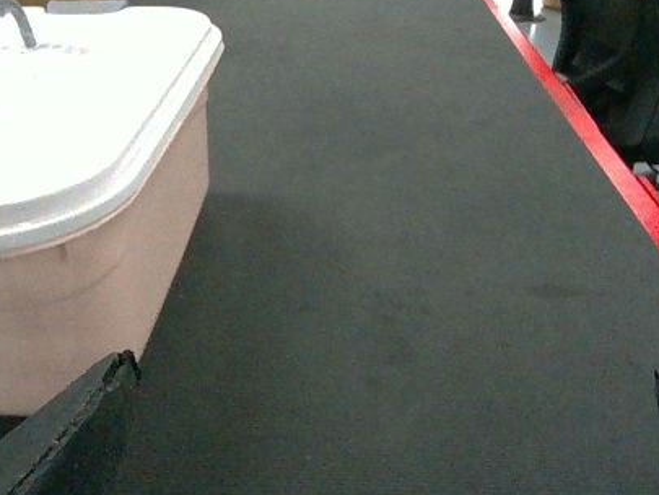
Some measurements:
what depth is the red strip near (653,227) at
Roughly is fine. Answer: I'd say 56 cm.
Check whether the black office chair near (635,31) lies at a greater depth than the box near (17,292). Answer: yes
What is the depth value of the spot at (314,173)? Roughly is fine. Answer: Close to 64 cm.
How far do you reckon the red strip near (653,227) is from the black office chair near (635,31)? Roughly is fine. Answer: Estimated: 116 cm.
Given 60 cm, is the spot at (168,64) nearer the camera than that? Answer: yes
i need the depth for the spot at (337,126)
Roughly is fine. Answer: 74 cm or so.
